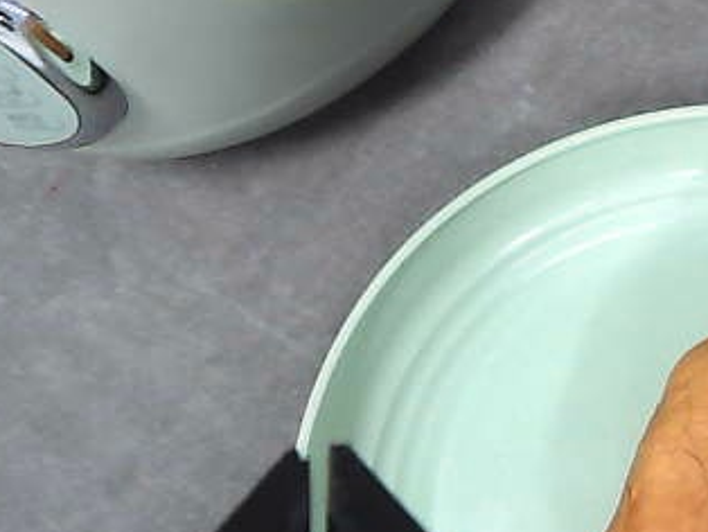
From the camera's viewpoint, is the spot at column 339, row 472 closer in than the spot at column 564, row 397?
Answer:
Yes
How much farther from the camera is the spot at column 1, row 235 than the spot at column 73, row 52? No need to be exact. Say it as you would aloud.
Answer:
One hundred seven millimetres
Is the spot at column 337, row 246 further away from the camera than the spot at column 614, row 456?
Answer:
Yes
